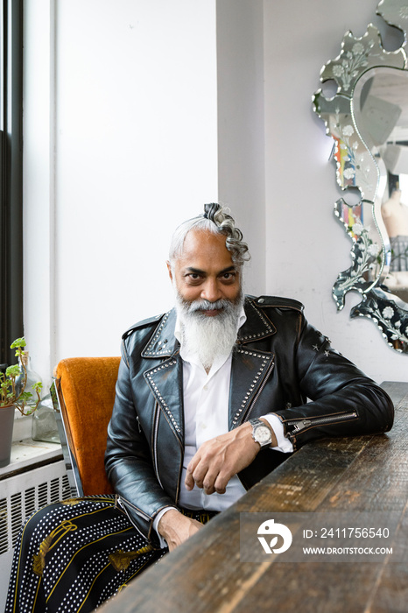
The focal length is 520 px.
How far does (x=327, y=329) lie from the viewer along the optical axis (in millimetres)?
2572

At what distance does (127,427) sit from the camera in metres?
1.70

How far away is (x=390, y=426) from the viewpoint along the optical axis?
1459 mm

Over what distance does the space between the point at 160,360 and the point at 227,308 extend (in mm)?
282

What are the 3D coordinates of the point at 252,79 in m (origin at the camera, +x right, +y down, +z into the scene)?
(0.24, -1.13, 2.59)

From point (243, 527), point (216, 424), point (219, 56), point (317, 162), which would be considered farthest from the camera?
point (317, 162)

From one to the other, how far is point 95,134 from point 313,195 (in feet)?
3.62

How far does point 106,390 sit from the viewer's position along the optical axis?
1822 millimetres

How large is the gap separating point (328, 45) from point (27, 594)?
8.62 ft

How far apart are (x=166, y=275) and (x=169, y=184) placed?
40cm

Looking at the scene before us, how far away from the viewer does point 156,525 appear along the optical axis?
1377 millimetres

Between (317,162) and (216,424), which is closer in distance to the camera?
(216,424)

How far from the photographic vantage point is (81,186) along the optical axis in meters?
2.50

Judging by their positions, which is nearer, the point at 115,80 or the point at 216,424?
the point at 216,424

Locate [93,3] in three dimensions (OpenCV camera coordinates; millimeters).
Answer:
(-522, -1426, 2465)

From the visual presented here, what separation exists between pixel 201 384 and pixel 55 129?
159 cm

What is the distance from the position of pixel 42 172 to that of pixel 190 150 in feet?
2.63

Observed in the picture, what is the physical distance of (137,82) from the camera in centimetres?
237

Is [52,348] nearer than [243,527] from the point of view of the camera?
No

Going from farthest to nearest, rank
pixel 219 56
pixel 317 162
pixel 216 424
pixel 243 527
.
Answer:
1. pixel 317 162
2. pixel 219 56
3. pixel 216 424
4. pixel 243 527

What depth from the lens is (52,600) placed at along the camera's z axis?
1287 mm

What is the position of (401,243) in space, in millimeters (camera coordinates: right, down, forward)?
(906, -291, 2398)

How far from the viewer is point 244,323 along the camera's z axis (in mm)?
1779
